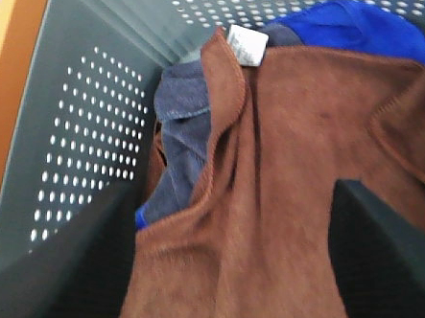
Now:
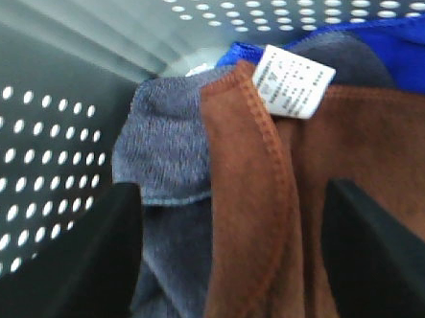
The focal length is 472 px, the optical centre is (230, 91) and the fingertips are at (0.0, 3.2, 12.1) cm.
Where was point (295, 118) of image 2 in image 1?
[252, 66]
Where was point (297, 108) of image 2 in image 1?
[252, 59]
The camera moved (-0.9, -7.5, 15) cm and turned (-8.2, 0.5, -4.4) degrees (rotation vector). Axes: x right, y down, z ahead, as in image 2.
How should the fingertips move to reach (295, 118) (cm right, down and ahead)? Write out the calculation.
Same point in image 1: (252, 66)
Lens distortion: small
With the camera's turn undone = (252, 66) rotated by (8.2, -0.5, 4.4) degrees = (253, -1)
Shift in y = -1 - 118 = -119 px
Pixels from centre = -1 - 91 = -92 px
Depth = (focal length * move down - pixels from centre * move ahead) / shift = (472 * (-7.5) - (-92) * 15) / (-119) = (-3540 - (-1380)) / (-119) = -2160 / (-119) = 18.2 cm
Right of the camera = (x - centre x) * depth / focal length = (295 - 230) * 18.2 / 472 = 2.5 cm
Down from the camera = (y - centre y) * depth / focal length = (118 - 91) * 18.2 / 472 = 1.0 cm
From the fingertips = (right, down, depth) - fingertips = (2.5, 1.0, 18.2) - (0.0, 3.2, 12.1) = (2.5, -2.2, 6.1) cm
If I closed now, would that point be between the fingertips? no
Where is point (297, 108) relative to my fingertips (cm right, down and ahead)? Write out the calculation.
Same point in image 1: (252, 59)
Lens distortion: small
With the camera's turn undone = (252, 59) rotated by (8.2, -0.5, 4.4) degrees = (253, -8)
Shift in y = -8 - 108 = -116 px
Pixels from centre = -8 - 91 = -99 px
Depth = (focal length * move down - pixels from centre * move ahead) / shift = (472 * (-7.5) - (-99) * 15) / (-116) = (-3540 - (-1485)) / (-116) = -2055 / (-116) = 17.7 cm
Right of the camera = (x - centre x) * depth / focal length = (297 - 230) * 17.7 / 472 = 2.5 cm
Down from the camera = (y - centre y) * depth / focal length = (108 - 91) * 17.7 / 472 = 0.6 cm
From the fingertips = (right, down, depth) - fingertips = (2.5, 0.6, 17.7) - (0.0, 3.2, 12.1) = (2.5, -2.6, 5.6) cm
If I closed now, would that point be between the fingertips? no
